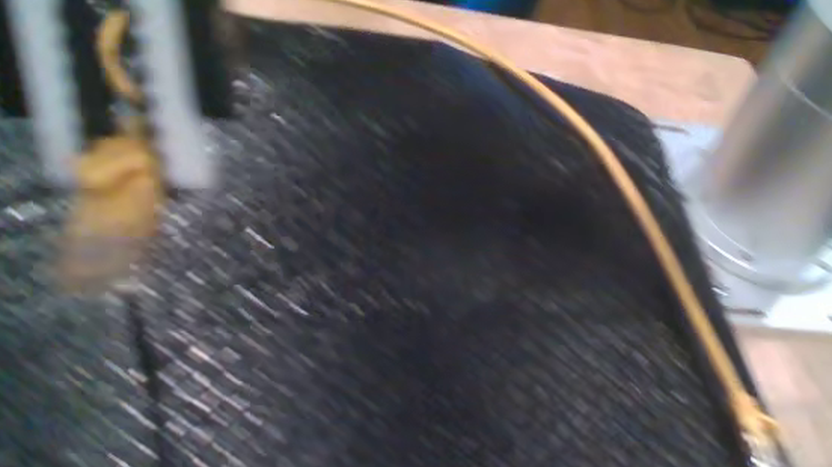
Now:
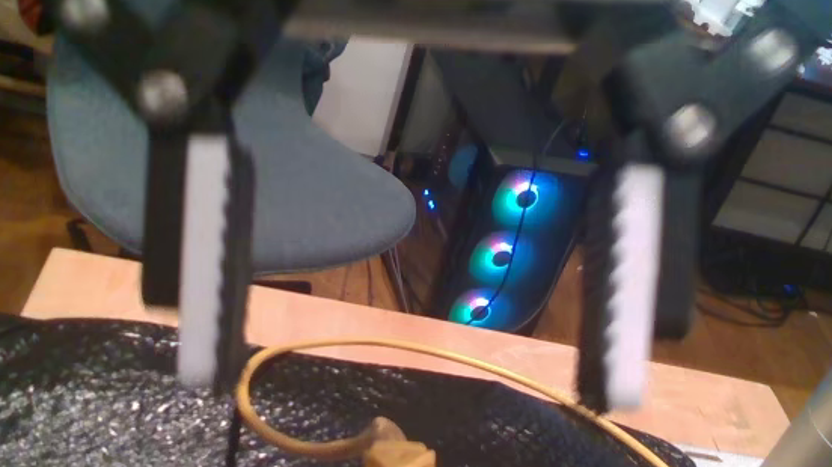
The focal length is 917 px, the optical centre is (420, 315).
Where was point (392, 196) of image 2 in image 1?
out of view
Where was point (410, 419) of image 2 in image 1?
[340, 79]
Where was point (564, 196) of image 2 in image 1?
out of view
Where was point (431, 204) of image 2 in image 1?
out of view
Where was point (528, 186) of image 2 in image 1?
out of view
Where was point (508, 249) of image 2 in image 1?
out of view
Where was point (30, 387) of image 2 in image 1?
out of view
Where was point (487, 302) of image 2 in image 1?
hidden
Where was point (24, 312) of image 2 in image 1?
out of view
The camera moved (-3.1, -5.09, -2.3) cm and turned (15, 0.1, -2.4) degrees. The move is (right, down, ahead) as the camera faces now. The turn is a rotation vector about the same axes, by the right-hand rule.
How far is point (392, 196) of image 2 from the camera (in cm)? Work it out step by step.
Match in image 1: out of view, so can't triangulate
Depth by eye ~ 129.9 cm
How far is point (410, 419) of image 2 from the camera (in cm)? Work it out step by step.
Match in image 1: (340, 79)
Lens distortion: small
With the camera's turn undone = (340, 79) rotated by (-15, -0.1, 2.4) degrees = (346, 321)
Parallax in y = 321 - 419 = -98 px
Pixels from centre = 321 - 315 = 6 px
Depth = (focal length * move down - pixels from centre * move ahead) / parallax = (917 * (-5.09) - 6 * (-2.3)) / (-98) = (-4667.53 - (-13.8)) / (-98) = -4653.73 / (-98) = 47.5 cm
